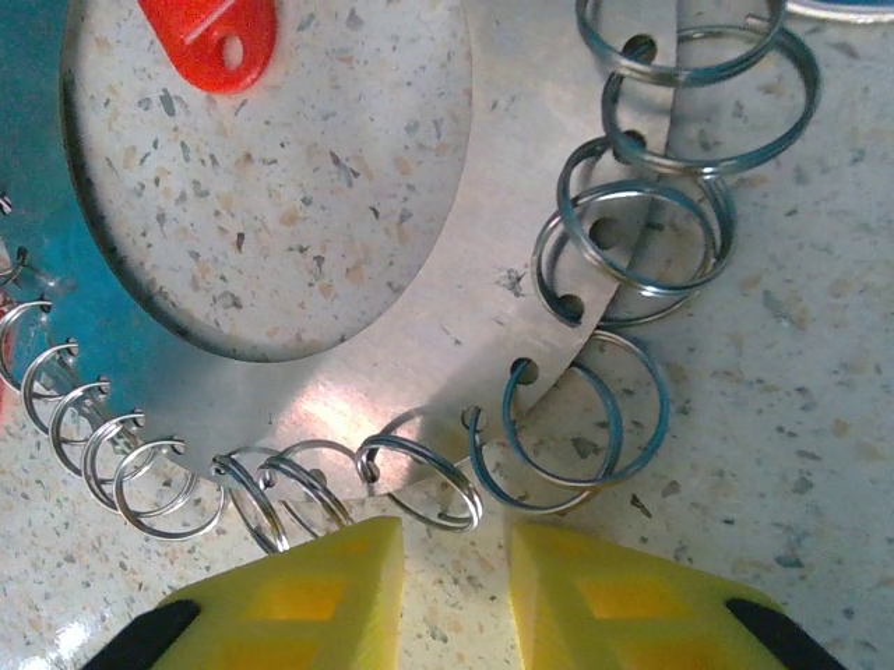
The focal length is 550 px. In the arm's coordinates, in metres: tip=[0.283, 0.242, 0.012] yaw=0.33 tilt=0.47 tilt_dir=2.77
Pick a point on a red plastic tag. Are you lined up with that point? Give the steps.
Red plastic tag: pixel (197, 31)
Where the gripper would land: (462, 535)
Gap right in the picture ≈ -0.045 m
Gap up in the picture ≈ 0.087 m
Picture right, in the arm's axes = (cos(yaw), sin(yaw)) = (cos(0.33), sin(0.33)) = (0.946, 0.324)
Picture up, in the arm's axes = (-sin(yaw), cos(yaw)) = (-0.324, 0.946)
Move = gap right * picture right + gap up * picture up = -0.045 * (0.946, 0.324) + 0.087 * (-0.324, 0.946) = (-0.071, 0.068) m
Goal = tip + move = (0.283, 0.242) + (-0.071, 0.068) = (0.212, 0.310) m
Length of the move = sqrt((-0.071)^2 + 0.068^2) = 0.098 m
Lined up (within 0.02 m)? 0.098 >= 0.02, so no
